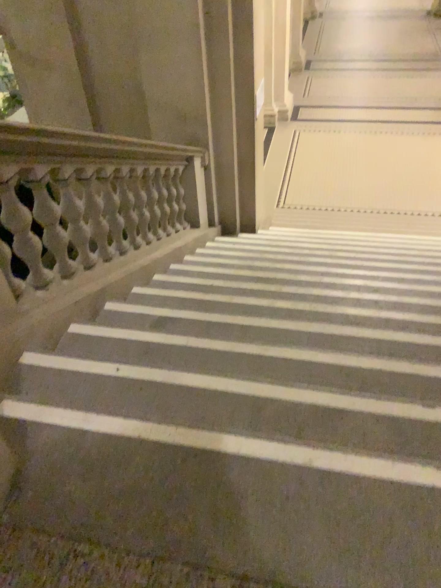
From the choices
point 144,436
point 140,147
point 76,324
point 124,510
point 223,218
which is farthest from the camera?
point 223,218

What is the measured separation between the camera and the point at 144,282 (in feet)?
9.70

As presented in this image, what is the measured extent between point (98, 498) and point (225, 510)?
0.32 metres

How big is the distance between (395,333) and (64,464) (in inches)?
61.7

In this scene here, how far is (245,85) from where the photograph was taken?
4.34 metres

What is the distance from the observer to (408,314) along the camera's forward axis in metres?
2.53

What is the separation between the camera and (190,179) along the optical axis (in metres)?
4.13

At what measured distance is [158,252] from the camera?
3326 mm

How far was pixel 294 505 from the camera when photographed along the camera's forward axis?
3.88 ft

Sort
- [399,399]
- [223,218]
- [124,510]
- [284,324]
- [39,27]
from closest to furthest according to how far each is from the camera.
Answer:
1. [124,510]
2. [399,399]
3. [284,324]
4. [39,27]
5. [223,218]

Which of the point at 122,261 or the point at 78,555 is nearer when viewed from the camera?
the point at 78,555

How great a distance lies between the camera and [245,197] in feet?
16.3

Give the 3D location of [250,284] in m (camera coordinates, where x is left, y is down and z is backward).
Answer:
(-0.19, -0.02, -3.05)

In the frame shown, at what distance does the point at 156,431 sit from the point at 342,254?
120 inches

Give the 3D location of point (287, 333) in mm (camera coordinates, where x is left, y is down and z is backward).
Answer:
(-312, 209, -2248)

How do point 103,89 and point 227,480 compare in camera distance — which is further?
point 103,89

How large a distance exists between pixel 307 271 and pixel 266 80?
232 cm

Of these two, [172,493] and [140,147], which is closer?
[172,493]

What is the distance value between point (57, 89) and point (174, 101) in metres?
1.07

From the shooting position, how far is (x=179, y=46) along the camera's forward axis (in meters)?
3.86

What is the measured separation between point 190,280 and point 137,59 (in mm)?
2101

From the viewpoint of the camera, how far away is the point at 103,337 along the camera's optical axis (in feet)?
6.84

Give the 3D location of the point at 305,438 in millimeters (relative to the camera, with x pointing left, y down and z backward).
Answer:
(-230, 404, -1303)
